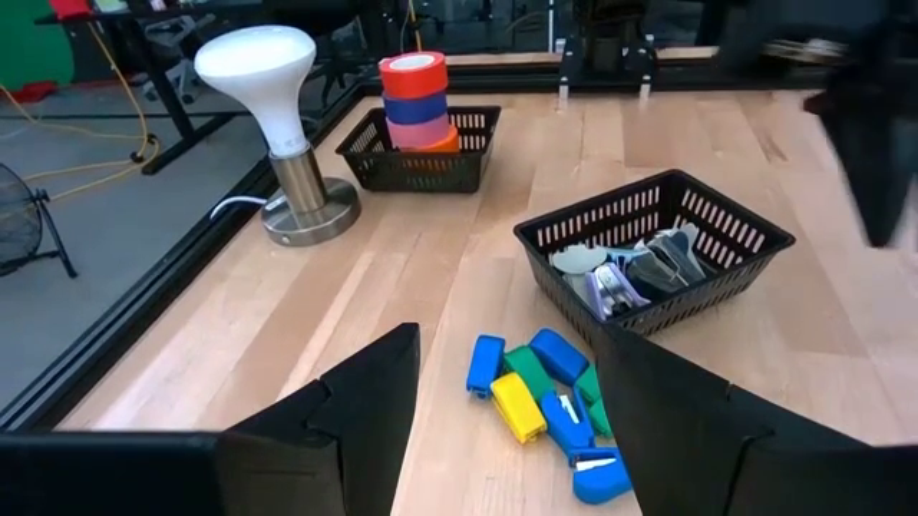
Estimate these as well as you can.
[request] what sideways direction should the lamp move in to be centred in the image horizontally?
A) left
B) right
[reply] B
[request] Moving the tape horizontally to reach the lamp: right or left?
A) left
B) right
[reply] A
[request] Regarding the picture, is the black basket located at (390, 171) down or up from the lamp?
A) down
B) up
[reply] A
[request] Tell me if the black basket located at (390, 171) is on the right or left side of the gripper as shown in the photo.
A) right
B) left
[reply] B
[request] So the gripper's too close to the tape — which way should it move in the image, up or down?
A) up
B) down
[reply] B
